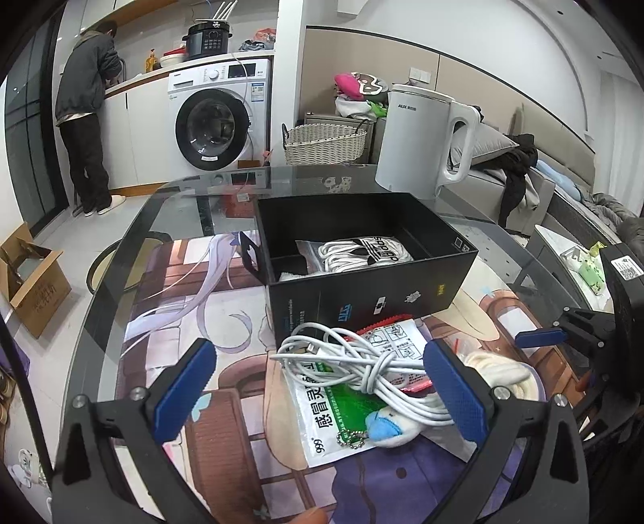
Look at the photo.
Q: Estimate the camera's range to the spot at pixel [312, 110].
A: Its depth is about 1.574 m.
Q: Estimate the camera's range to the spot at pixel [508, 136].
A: Its depth is about 1.280 m.
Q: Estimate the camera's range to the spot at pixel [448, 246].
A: Its depth is about 0.217 m.
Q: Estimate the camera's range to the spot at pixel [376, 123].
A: Its depth is about 1.317 m.
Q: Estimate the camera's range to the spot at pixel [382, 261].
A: Its depth is about 0.236 m.
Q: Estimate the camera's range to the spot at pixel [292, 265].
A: Its depth is about 0.259 m.
